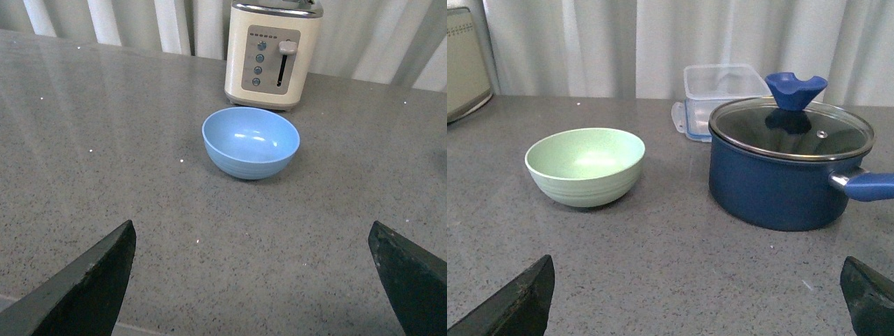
Can you see whether the dark navy pot near (786, 161) or pixel (715, 194) is farther from the camera?
pixel (715, 194)
how far away is pixel (844, 70) from the camera in this shot
732 mm
Using depth, how far is pixel (715, 194) from the dark navy pot near (786, 161)?
110 mm
